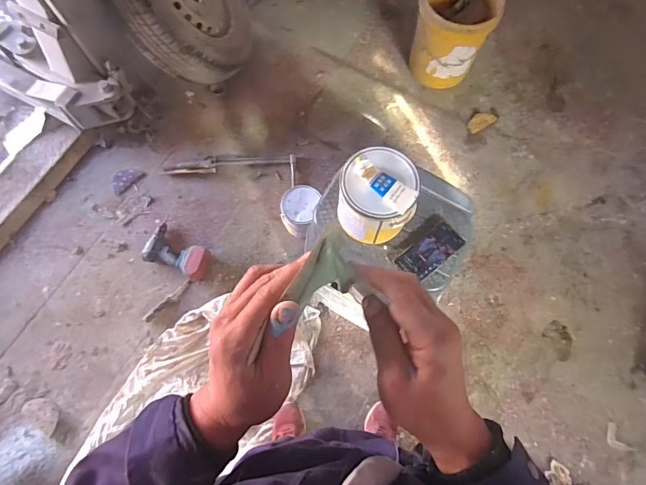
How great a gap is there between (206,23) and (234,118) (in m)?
0.392

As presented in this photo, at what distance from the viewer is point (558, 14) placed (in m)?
1.995

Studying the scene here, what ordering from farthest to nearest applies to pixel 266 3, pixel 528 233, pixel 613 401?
1. pixel 266 3
2. pixel 528 233
3. pixel 613 401

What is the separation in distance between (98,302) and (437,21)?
1664mm

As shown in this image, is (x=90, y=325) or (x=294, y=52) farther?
(x=294, y=52)

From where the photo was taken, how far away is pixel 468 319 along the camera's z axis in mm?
1465

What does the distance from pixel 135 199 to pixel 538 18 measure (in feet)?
6.817

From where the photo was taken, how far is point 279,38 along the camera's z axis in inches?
75.03

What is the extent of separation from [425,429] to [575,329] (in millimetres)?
1458

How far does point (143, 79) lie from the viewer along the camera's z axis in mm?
1829

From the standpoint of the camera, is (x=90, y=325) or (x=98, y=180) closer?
(x=90, y=325)

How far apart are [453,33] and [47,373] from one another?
1.967 m

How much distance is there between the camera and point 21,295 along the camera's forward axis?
156.1cm

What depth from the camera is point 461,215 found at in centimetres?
95.2

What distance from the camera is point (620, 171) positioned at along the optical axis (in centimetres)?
166.3

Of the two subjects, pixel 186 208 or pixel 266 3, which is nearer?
pixel 186 208

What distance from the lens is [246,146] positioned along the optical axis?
1.753m

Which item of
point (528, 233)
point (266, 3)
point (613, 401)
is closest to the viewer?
point (613, 401)

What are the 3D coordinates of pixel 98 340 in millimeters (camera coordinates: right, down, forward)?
(-825, 360, 1505)

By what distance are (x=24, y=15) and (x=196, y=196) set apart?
82.2cm

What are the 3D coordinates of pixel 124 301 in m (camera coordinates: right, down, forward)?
(-0.756, 0.223, 1.555)

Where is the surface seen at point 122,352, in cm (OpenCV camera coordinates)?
(-73.2, 40.0, 149.1)

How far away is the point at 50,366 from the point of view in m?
1.492
